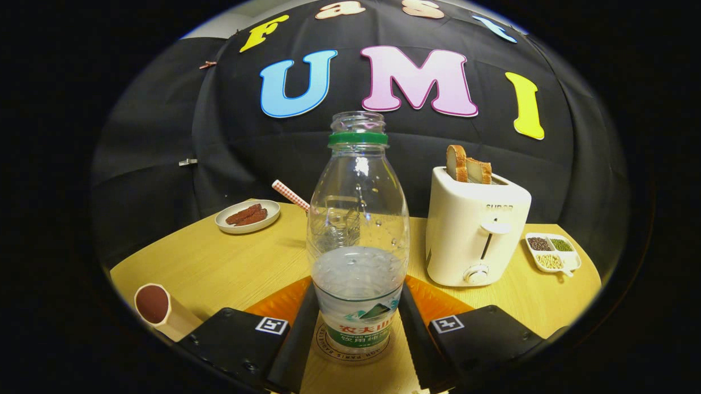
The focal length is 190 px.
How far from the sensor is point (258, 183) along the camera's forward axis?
2.365ft

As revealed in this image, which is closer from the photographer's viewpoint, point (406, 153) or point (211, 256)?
point (211, 256)

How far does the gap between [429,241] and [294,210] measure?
38.7cm

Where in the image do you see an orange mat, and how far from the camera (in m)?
[284, 302], 0.093 m

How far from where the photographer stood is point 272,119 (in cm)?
58.4

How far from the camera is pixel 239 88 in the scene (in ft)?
1.92

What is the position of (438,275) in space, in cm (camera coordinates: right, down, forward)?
(11.7, 12.1, 20.7)

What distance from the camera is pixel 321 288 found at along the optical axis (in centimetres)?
9.7

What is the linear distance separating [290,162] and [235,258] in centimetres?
42.5

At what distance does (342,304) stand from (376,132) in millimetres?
113

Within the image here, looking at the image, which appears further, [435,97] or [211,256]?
[435,97]

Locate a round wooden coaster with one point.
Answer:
(346, 362)

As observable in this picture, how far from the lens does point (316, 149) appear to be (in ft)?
1.86

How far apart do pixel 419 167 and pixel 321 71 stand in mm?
477

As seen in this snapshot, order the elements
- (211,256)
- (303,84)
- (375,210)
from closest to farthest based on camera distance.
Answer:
(375,210)
(211,256)
(303,84)

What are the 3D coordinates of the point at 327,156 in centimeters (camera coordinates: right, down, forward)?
(-7.4, -14.5, 56.4)

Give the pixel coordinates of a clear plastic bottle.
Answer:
(358,229)

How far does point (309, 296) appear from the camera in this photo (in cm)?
10.4

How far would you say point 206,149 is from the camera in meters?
0.71

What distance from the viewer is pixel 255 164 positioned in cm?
68.3

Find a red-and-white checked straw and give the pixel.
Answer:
(290, 195)

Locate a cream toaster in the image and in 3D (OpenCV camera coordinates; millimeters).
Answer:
(474, 229), at (133, 40, 166)
